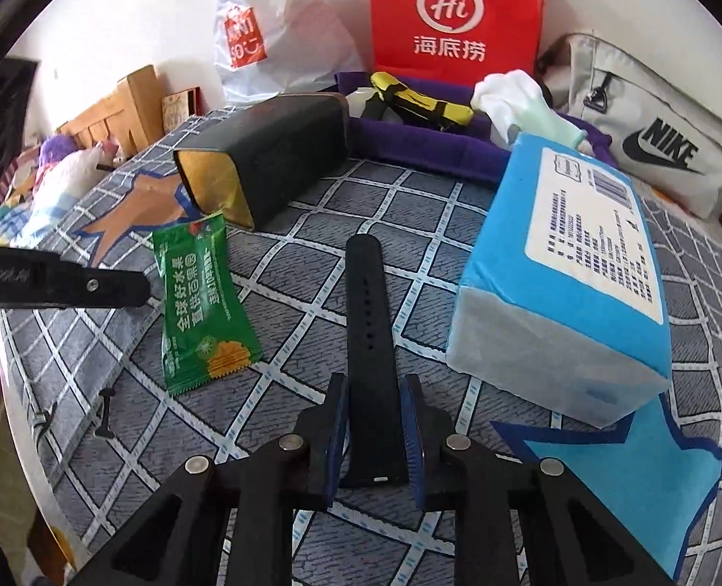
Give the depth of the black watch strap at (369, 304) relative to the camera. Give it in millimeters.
149 mm.
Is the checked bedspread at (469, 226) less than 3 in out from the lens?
No.
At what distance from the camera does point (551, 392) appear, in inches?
4.0 in.
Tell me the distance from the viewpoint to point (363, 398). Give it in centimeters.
11.8 cm.
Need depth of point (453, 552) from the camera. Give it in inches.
3.1 in.
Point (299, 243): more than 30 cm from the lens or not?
No.
